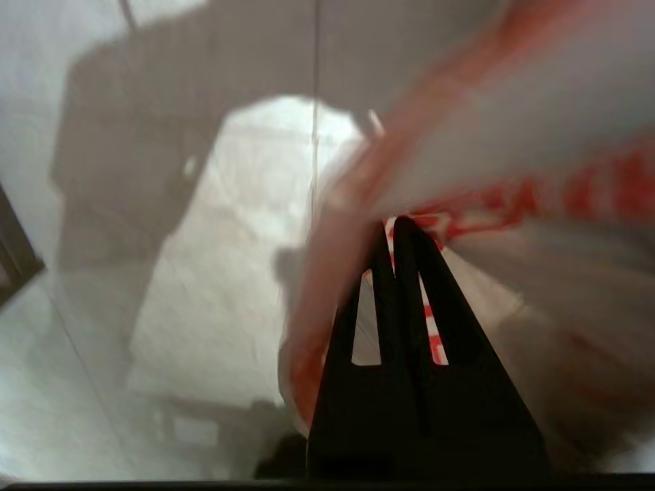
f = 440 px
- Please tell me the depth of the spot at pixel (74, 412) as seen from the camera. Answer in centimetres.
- About 69.3 cm
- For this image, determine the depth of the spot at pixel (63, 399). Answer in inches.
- About 26.6 in
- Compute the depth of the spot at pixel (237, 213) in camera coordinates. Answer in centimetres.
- About 39.9 cm
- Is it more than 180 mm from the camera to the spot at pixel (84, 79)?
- Yes
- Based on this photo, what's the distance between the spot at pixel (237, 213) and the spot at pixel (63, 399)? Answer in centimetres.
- About 49.5 cm
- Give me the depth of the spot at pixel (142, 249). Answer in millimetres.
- About 445 mm
